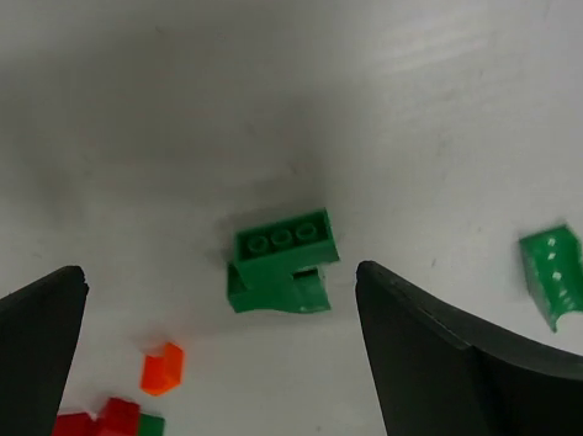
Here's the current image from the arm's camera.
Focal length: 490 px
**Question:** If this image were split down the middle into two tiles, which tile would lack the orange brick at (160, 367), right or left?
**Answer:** right

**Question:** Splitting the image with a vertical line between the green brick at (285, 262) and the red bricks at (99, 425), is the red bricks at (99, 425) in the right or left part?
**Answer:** left

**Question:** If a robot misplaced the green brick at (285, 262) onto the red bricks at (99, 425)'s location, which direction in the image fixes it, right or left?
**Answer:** right

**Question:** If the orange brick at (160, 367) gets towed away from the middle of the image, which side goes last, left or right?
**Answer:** right

